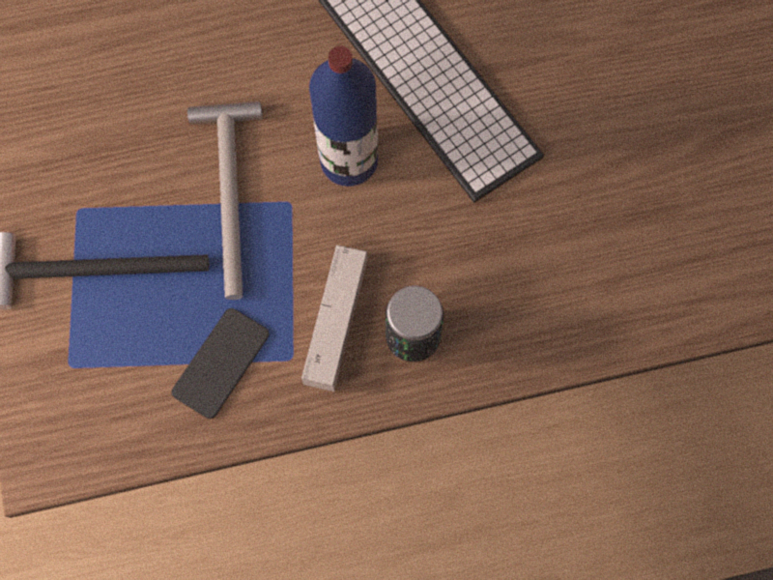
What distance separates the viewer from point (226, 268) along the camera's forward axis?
158.9 cm

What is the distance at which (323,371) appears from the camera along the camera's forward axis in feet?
5.006

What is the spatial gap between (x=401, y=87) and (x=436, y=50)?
8.3cm

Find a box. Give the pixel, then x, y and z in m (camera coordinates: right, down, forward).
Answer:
(334, 318), at (-0.073, 0.040, 1.549)

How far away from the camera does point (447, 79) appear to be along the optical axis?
168.6 centimetres

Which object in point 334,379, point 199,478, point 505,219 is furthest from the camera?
point 199,478

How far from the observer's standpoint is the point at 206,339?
157.4cm

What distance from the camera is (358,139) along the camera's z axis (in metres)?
1.507

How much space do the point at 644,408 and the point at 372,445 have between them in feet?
1.998

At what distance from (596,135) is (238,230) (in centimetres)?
56.1

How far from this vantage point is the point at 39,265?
1589 millimetres

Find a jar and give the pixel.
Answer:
[414,324]

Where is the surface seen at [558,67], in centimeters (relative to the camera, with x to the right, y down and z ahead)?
(26.8, -34.6, 171.1)

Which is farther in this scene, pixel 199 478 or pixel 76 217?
pixel 199 478

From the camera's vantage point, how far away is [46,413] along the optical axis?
1.551m

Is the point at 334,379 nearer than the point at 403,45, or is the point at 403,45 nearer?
the point at 334,379

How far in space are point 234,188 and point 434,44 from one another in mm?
384

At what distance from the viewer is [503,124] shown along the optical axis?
5.458ft

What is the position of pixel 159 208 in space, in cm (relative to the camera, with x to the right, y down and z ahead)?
(-33.8, -12.2, 164.3)
